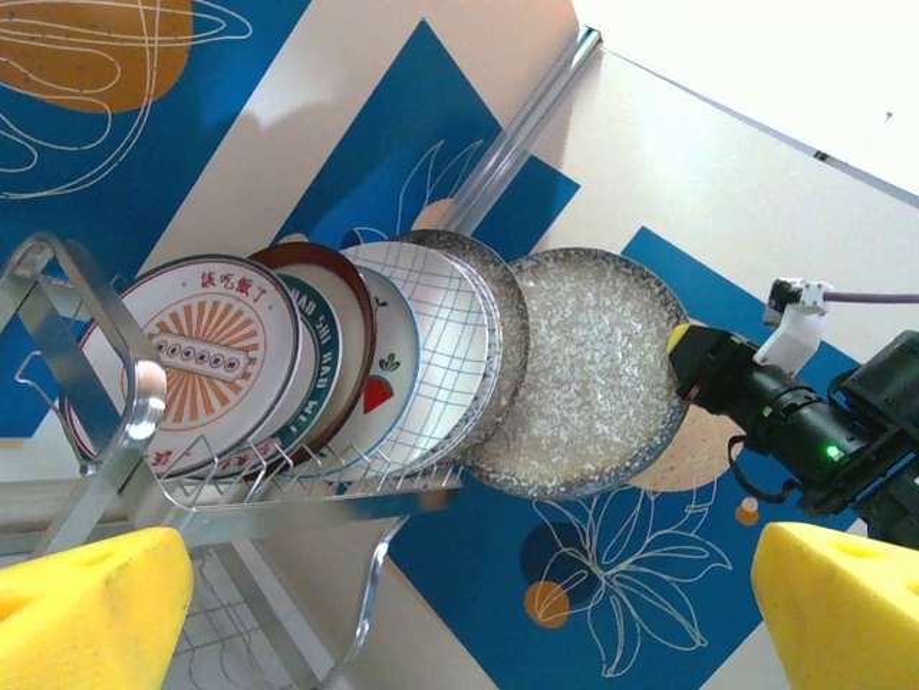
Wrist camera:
Relative to where the hand is now, is the red sunburst plate at (188, 361) left or right? Tell me briefly.
For the red sunburst plate at (188, 361), it's left.
Relative to where the hand is now, is the strawberry plate at (385, 377) left or right? Tell me briefly.
For the strawberry plate at (385, 377), it's left.
Relative to where the hand is now, is the plaid plate at (448, 338) left or right? Tell me briefly.
For the plaid plate at (448, 338), it's left.
Camera-to-strawberry plate at (385, 377) range? Tell me briefly.
I'd say 49.6 cm.
Would the gripper still be short of the red sunburst plate at (188, 361) after advancing 70 cm in the direction it points? Answer yes or no.
No
Along the approach axis only, how far from the fingertips to the plaid plate at (448, 338)? Tell me briefly.
Roughly 41.8 cm.
